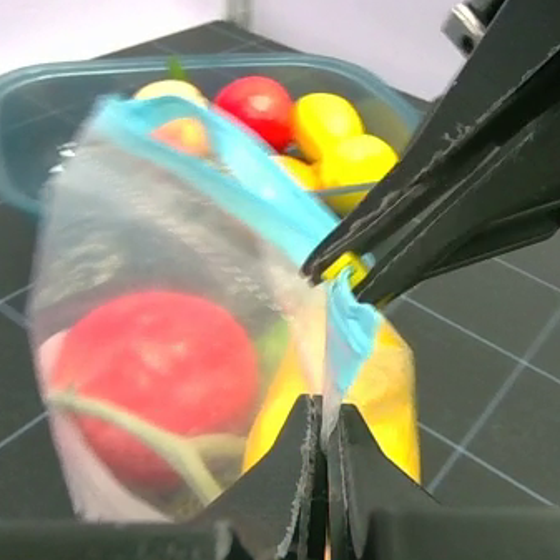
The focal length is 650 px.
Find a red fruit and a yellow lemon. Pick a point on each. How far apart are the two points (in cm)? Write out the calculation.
Red fruit: at (258, 100), depth ≈ 59.3 cm
Yellow lemon: at (328, 120), depth ≈ 60.8 cm
Offset in the image plane ≈ 6.5 cm
Depth offset = 60.8 - 59.3 = 1.5 cm
Straight-line distance = sqrt(offset in the image plane^2 + depth offset^2) = sqrt(6.5^2 + 1.5^2) = 6.7 cm
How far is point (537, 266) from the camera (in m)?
0.579
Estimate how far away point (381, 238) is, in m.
0.159
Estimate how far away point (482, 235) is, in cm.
18.3
